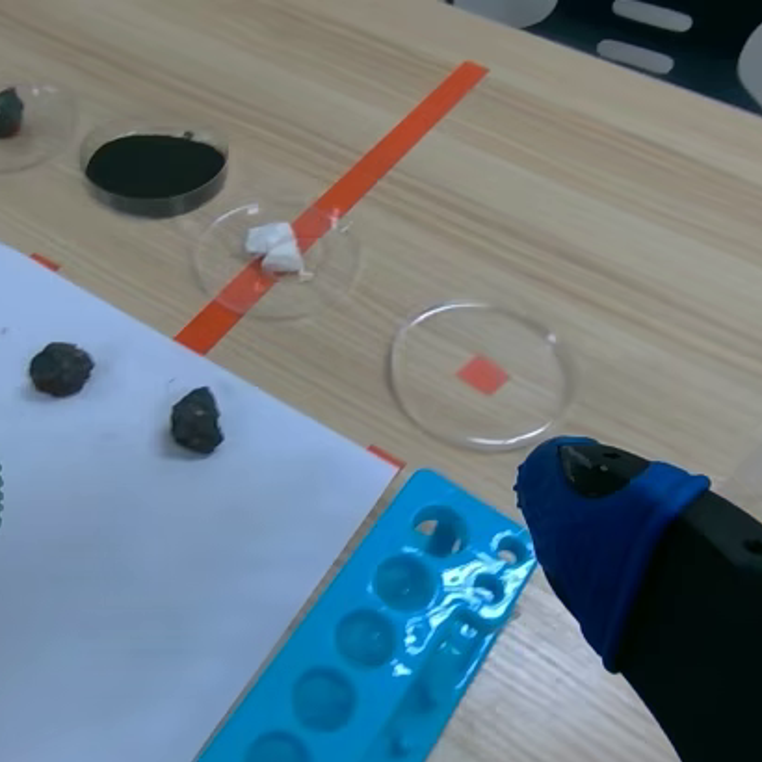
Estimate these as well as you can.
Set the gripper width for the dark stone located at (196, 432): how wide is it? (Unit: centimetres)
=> about 2.1 cm
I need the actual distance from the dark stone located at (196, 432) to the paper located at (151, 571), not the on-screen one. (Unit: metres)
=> about 0.064 m
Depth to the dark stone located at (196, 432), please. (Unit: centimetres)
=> about 32.7 cm
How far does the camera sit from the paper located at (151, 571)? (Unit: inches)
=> about 12.0 in
